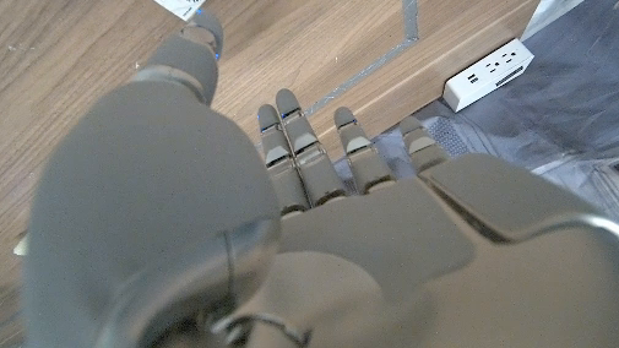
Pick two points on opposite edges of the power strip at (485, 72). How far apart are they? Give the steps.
Actual size ≈ 6.1 cm
Opposite edges: (479, 61), (495, 88)
Size in pixels = √((495 - 479)² + (88 - 61)²) = 31 px
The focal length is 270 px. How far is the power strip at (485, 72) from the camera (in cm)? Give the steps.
Depth = focal length · actual size / size in pixels = 270 · 6.1 / 31 = 53.1 cm
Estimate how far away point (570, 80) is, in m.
0.50
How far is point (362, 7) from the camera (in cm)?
28.6
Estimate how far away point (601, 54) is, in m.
0.48
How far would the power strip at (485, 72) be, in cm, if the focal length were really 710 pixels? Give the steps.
Depth = focal length · actual size / size in pixels = 710 · 6.1 / 31 = 139.7 cm
